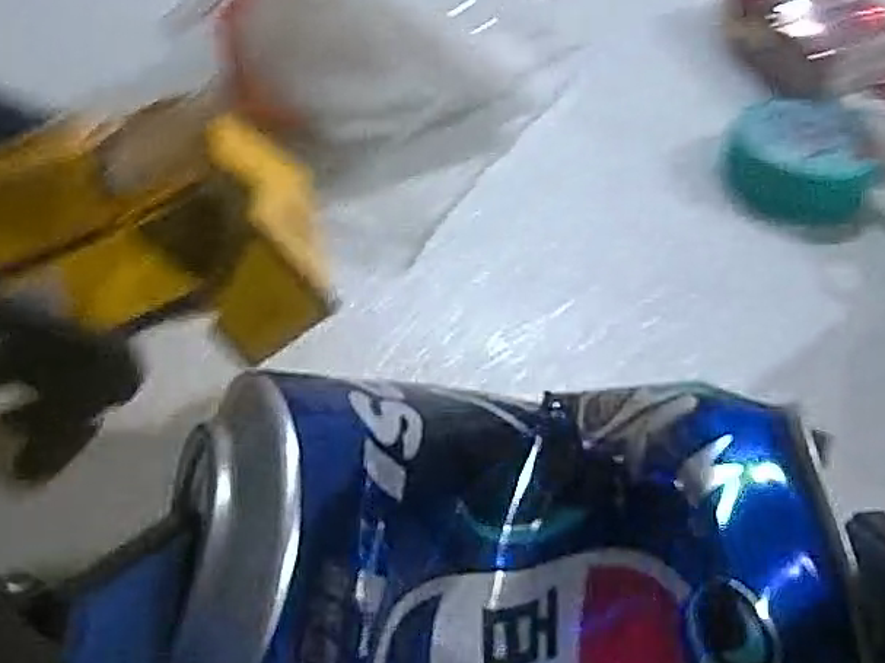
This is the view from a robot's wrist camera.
Could you tell me the width of the teal round lid at pixel [792, 159]?
Just about 4.9 centimeters.
What depth does the camera see the teal round lid at pixel [792, 159] at?
33.1 centimeters, roughly.
